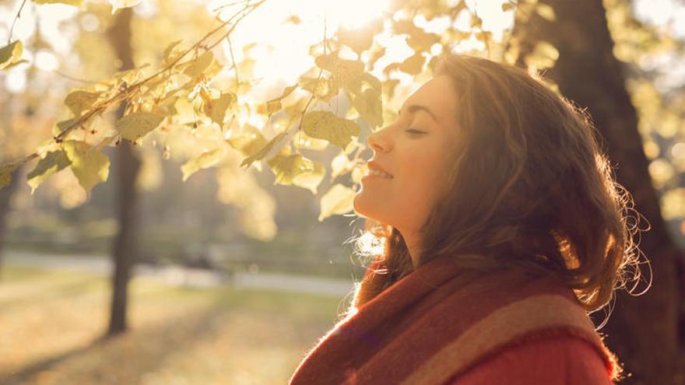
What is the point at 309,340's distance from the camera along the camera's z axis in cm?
1077

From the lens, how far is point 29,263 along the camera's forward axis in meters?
22.6

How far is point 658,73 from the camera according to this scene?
13336 mm

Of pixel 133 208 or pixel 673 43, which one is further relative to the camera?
pixel 133 208

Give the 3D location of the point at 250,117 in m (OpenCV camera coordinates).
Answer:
(-0.32, -0.26, 2.35)

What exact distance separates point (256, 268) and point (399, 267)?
65.5 ft

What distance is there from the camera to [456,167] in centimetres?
179

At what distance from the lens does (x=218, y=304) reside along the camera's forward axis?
13875 millimetres

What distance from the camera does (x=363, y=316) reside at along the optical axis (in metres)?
1.81

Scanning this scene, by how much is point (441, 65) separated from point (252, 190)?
11.5 metres

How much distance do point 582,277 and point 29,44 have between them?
4336 mm

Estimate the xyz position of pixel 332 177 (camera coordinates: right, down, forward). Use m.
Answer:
(-0.04, -0.06, 2.61)

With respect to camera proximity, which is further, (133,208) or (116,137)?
(133,208)

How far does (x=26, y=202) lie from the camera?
45094 mm

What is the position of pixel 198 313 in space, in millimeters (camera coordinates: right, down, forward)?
(-2664, 2252, 12656)

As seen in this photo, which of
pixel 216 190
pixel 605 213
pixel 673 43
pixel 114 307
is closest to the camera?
pixel 605 213

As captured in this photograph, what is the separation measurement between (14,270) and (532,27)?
2008 centimetres

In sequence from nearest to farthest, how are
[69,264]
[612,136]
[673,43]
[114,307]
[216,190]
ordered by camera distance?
[612,136], [673,43], [114,307], [69,264], [216,190]

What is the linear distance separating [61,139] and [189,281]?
55.1 feet

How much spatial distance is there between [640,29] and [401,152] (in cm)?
548

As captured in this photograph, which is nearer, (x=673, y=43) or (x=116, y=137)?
(x=116, y=137)

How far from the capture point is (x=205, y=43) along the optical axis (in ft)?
6.48

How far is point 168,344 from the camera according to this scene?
33.1 ft
